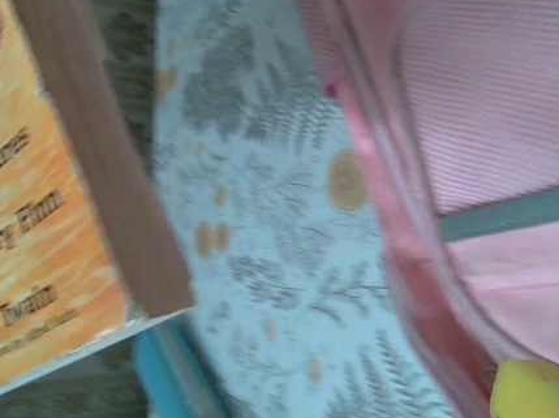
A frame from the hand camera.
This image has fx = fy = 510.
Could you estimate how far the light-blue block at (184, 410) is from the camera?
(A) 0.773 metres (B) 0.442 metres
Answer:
(B)
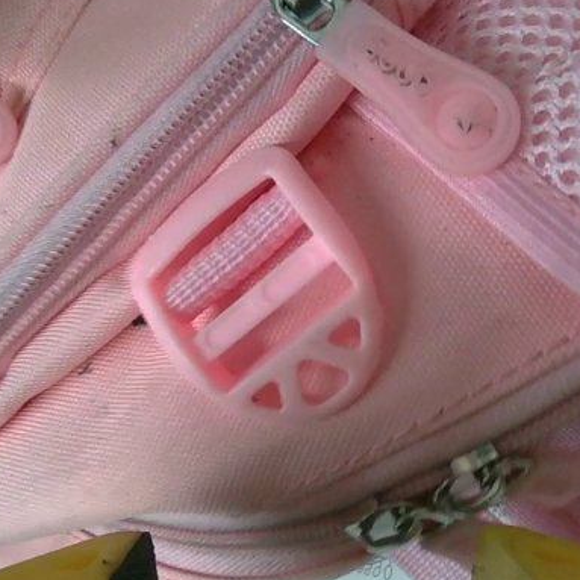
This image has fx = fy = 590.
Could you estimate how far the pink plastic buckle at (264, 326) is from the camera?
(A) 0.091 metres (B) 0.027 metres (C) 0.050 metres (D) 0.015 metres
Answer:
(A)
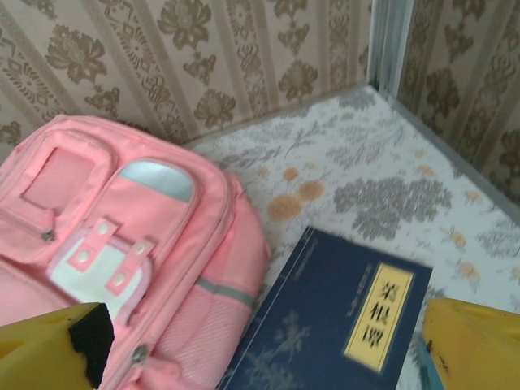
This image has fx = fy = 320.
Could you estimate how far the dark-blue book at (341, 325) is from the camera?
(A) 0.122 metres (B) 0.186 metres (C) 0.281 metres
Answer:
(C)
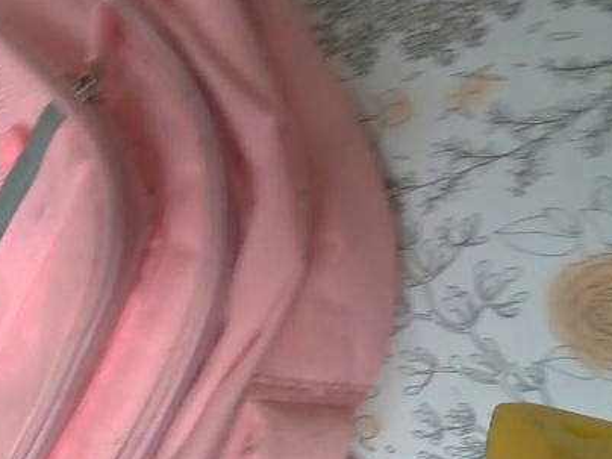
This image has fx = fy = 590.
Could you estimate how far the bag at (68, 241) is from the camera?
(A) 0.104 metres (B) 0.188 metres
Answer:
(B)
